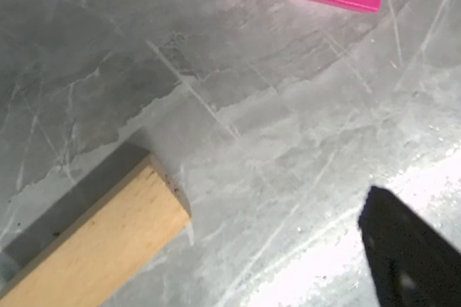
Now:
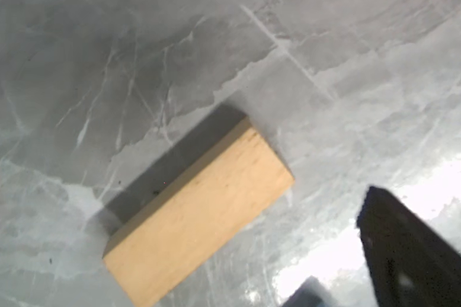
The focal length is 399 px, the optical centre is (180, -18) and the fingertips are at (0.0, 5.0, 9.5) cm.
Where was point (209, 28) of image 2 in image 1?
[115, 64]
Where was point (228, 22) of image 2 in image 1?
[134, 58]
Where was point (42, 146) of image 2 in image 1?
out of view
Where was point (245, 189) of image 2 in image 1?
[141, 229]
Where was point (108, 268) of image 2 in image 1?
out of view
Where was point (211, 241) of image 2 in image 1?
[106, 284]
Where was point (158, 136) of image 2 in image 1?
[61, 174]
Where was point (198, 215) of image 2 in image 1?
[93, 257]
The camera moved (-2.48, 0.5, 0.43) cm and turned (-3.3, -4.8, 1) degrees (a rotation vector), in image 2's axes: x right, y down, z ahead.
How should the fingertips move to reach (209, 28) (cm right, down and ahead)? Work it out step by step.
In image 1: (115, 64)
Lens distortion: small
Corrected for the turn = (115, 64) rotated by (3.3, 4.8, -1) degrees = (151, 40)
Parallax in x = 151 - 209 = -58 px
Pixels from centre = 151 - 180 = -29 px
Depth = (focal length * move right - pixels from centre * move ahead) / parallax = (399 * (-2.48) - (-29) * 0.43) / (-58) = (-989.52 - (-12.47)) / (-58) = -977.05 / (-58) = 16.8 cm
Right of the camera: about 1.2 cm
Down from the camera: about 1.8 cm
From the fingertips = (right, down, depth) - fingertips = (1.2, 1.8, 16.8) - (0.0, 5.0, 9.5) = (1.2, -3.2, 7.3) cm
Between the fingers? no
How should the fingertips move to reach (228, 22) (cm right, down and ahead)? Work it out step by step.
In image 1: (134, 58)
Lens distortion: small
Corrected for the turn = (134, 58) rotated by (3.3, 4.8, -1) degrees = (169, 35)
Parallax in x = 169 - 228 = -59 px
Pixels from centre = 169 - 180 = -11 px
Depth = (focal length * move right - pixels from centre * move ahead) / parallax = (399 * (-2.48) - (-11) * 0.43) / (-59) = (-989.52 - (-4.73)) / (-59) = -984.79 / (-59) = 16.7 cm
Right of the camera = (x - centre x) * depth / focal length = (228 - 180) * 16.7 / 399 = 2.0 cm
Down from the camera = (y - centre y) * depth / focal length = (22 - (-18)) * 16.7 / 399 = 1.7 cm
From the fingertips = (right, down, depth) - fingertips = (2.0, 1.7, 16.7) - (0.0, 5.0, 9.5) = (2.0, -3.3, 7.2) cm
Between the fingers? no
